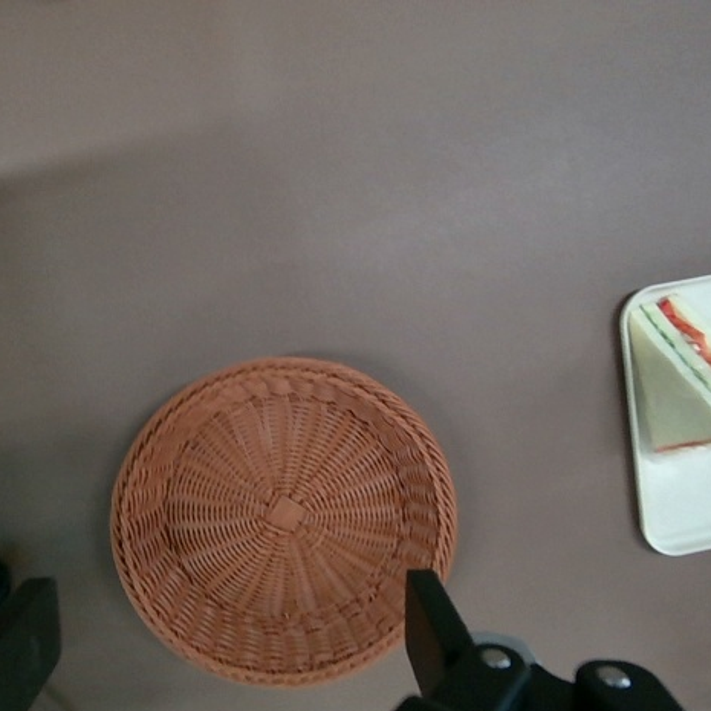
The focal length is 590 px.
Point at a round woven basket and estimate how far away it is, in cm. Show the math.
Position in the image: (282, 493)
Edges: (183, 655), (379, 386)
Apparent span = sqrt((379 - 183)^2 + (655 - 386)^2) = 333 px
Actual span ≈ 28.9 cm
Distance = focal length * actual span / apparent span = 590 * 28.9 / 333 = 51.2 cm
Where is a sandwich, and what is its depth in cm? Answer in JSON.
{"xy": [698, 401], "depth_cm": 49.7}
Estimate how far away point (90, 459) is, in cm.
54.3
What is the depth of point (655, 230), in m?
0.549
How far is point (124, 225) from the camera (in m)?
0.520
